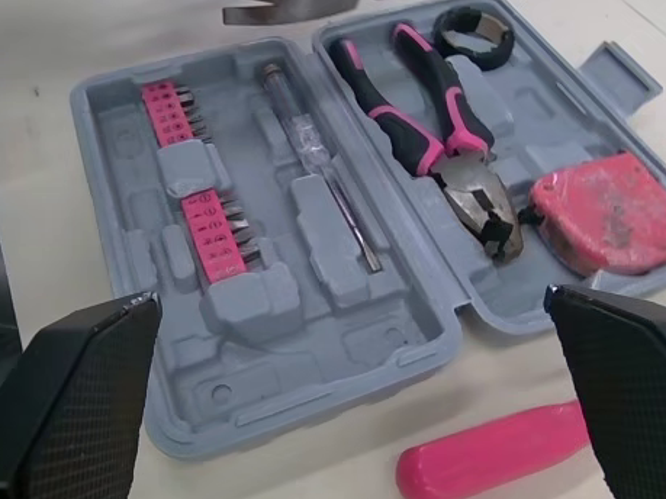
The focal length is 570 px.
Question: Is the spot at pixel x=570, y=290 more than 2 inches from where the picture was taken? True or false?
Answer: true

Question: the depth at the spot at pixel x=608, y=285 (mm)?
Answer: 235 millimeters from the camera.

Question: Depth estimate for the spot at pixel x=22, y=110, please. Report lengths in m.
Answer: The camera is 0.295 meters from the spot at pixel x=22, y=110.

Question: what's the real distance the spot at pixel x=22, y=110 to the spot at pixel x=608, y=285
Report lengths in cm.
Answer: About 29.6 centimeters.

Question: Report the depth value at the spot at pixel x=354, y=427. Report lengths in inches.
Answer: 8.4 inches from the camera.

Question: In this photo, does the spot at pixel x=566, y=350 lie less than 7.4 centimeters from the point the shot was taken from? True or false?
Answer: false

